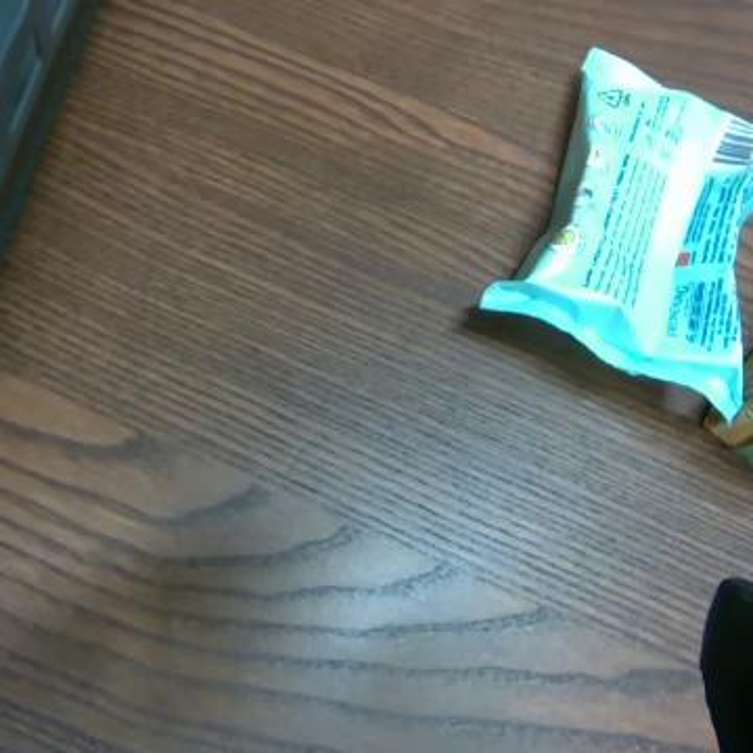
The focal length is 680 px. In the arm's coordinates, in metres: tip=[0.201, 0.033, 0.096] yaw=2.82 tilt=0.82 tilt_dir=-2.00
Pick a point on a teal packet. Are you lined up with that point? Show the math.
Teal packet: at (676, 168)
Where the gripper would land if it went straight down: (290, 625)
Offset right in the picture: about 0.127 m
Offset up in the picture: about 0.150 m
Picture right, in the arm's axes = (cos(yaw), sin(yaw)) = (cos(2.82), sin(2.82)) = (-0.949, 0.316)
Picture up, in the arm's axes = (-sin(yaw), cos(yaw)) = (-0.316, -0.949)
Move = offset right * picture right + offset up * picture up = 0.127 * (-0.949, 0.316) + 0.150 * (-0.316, -0.949) = (-0.168, -0.102) m
Goal = tip + move = (0.201, 0.033) + (-0.168, -0.102) = (0.033, -0.069) m
Distance to move = sqrt((-0.168)^2 + (-0.102)^2) = 0.197 m
Lined up (within 0.02 m)? 0.197 >= 0.02, so no
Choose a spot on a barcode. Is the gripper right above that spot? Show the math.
Barcode: at (741, 137)
Where the gripper would land if it went straight down: (290, 625)
Offset right in the picture: about 0.154 m
Offset up in the picture: about 0.165 m
Picture right, in the arm's axes = (cos(yaw), sin(yaw)) = (cos(2.82), sin(2.82)) = (-0.949, 0.316)
Picture up, in the arm's axes = (-sin(yaw), cos(yaw)) = (-0.316, -0.949)
Move = offset right * picture right + offset up * picture up = 0.154 * (-0.949, 0.316) + 0.165 * (-0.316, -0.949) = (-0.198, -0.108) m
Goal = tip + move = (0.201, 0.033) + (-0.198, -0.108) = (0.003, -0.075) m
Distance to move = sqrt((-0.198)^2 + (-0.108)^2) = 0.226 m
Lined up (within 0.02 m)? 0.226 >= 0.02, so no
